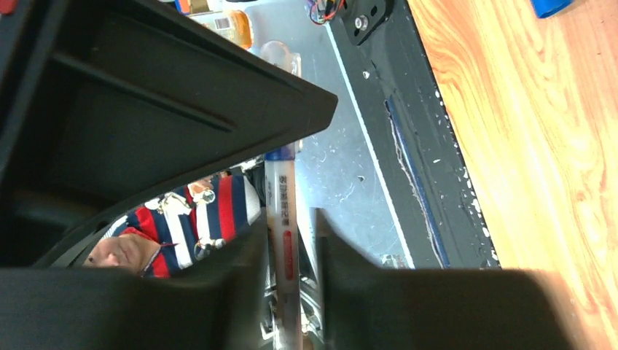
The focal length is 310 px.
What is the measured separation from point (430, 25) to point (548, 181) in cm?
14.1

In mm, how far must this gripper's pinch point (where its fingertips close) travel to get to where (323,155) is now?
367

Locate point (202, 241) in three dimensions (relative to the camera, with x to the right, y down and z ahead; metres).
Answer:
(-0.346, 0.230, 1.048)

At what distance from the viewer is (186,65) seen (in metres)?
0.093

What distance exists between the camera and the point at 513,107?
0.203m

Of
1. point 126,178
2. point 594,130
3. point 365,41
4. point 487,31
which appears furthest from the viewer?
point 365,41

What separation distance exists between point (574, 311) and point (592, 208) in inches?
3.10

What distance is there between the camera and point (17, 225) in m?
0.079

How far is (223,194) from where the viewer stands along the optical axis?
1.077m

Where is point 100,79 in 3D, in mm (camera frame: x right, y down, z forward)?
(-55, -25, 83)

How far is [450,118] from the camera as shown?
0.830ft

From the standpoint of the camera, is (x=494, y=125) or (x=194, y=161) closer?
(x=194, y=161)

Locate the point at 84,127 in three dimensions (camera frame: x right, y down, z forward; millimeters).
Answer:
(-61, -12, 86)

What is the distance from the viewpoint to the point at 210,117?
95 millimetres

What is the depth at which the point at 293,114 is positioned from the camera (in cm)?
10.5

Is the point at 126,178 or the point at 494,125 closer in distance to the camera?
the point at 126,178

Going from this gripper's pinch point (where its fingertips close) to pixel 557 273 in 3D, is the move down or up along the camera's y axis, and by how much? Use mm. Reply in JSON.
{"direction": "down", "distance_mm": 48}

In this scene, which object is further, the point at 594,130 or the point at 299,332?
the point at 594,130

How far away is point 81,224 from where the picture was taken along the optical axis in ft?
0.266

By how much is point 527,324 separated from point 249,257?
0.223ft

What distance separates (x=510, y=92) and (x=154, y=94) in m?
0.212

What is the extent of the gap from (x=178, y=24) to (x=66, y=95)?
0.114 feet

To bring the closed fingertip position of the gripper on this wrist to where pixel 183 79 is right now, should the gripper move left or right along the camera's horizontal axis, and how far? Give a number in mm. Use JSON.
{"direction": "left", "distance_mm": 31}

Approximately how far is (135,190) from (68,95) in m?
0.030

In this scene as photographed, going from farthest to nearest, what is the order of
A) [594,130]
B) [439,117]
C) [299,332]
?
[439,117] → [594,130] → [299,332]

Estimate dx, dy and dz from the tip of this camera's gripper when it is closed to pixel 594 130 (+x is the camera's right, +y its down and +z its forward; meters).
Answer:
(0.161, -0.042, 0.018)

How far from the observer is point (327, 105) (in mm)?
108
